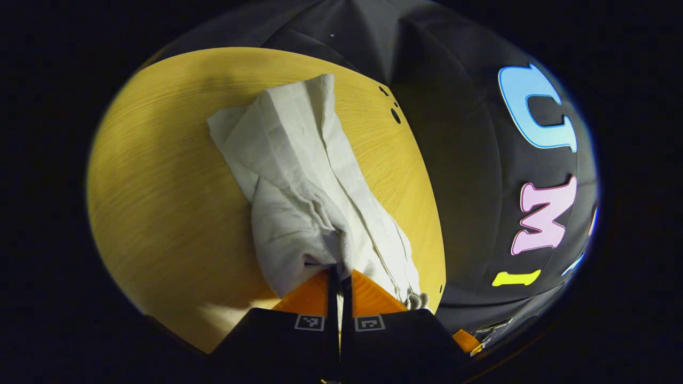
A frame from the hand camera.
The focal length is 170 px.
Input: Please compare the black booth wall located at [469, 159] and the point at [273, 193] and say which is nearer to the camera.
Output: The point at [273, 193] is the nearer one.
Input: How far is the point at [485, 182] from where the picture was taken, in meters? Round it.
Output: Estimated at 0.36 meters.
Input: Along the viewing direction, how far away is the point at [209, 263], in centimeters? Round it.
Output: Roughly 7 centimeters.
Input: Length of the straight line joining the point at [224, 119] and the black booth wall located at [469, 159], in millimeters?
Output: About 530 millimeters, straight-line.
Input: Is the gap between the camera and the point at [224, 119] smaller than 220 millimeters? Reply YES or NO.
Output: YES
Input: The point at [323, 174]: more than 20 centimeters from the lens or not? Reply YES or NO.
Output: NO
